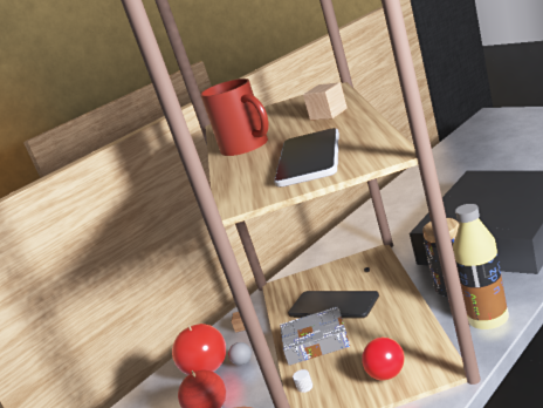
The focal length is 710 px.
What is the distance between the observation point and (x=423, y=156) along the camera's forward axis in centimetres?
77.0

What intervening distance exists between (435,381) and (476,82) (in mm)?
1643

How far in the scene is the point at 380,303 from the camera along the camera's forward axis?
111.5 cm

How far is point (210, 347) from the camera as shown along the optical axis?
3.489ft

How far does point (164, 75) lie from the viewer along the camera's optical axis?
714 millimetres

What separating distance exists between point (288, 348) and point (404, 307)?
0.20 m

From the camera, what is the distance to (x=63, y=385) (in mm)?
1224

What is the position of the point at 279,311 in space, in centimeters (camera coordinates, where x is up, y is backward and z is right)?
(-17.9, -119.0, 1.3)

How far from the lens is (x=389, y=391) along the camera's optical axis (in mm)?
916

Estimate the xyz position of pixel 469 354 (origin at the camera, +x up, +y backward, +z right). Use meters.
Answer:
(-0.189, -0.868, 0.249)

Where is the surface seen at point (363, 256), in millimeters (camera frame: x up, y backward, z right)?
(-94, -1276, 166)

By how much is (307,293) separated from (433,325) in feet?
0.83

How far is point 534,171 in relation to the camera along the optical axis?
4.104 ft

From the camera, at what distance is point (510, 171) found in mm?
1280

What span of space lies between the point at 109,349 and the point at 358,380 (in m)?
0.52

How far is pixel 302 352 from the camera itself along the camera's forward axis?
103.1 centimetres
